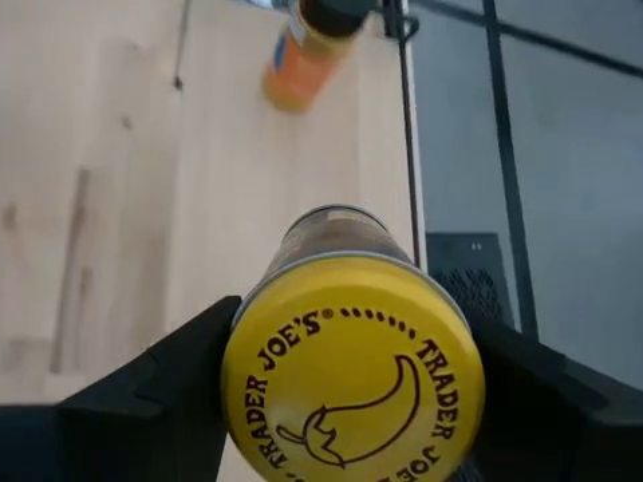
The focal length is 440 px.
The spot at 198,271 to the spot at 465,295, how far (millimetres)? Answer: Looks like 551 millimetres.
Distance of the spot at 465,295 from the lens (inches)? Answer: Roughly 29.0 inches.
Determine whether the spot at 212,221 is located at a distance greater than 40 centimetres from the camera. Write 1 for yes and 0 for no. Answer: 0
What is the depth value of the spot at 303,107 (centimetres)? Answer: Maybe 35.2 centimetres.
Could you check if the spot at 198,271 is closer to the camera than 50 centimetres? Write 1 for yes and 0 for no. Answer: 1
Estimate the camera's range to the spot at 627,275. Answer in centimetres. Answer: 177.9 centimetres from the camera.
